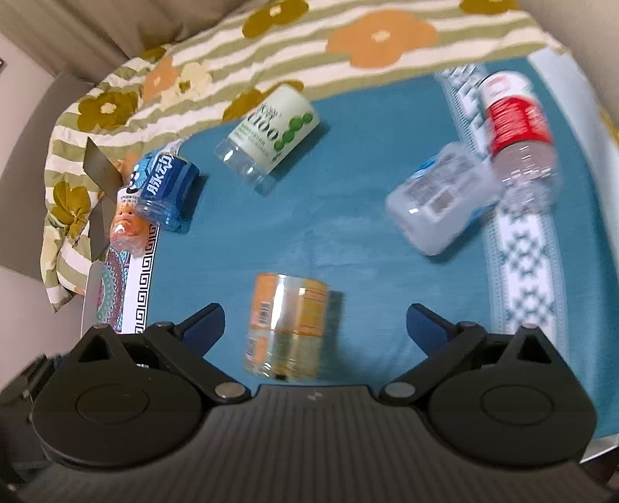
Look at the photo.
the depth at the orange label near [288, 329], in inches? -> That's 7.8 in.
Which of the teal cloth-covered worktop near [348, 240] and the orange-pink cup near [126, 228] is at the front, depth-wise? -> It's the teal cloth-covered worktop.
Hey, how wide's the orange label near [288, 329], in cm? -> That'd be about 5.6 cm.
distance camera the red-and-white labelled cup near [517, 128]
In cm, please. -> 17.8 cm, roughly.
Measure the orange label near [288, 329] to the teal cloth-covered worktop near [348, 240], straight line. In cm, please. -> Approximately 10.5 cm.
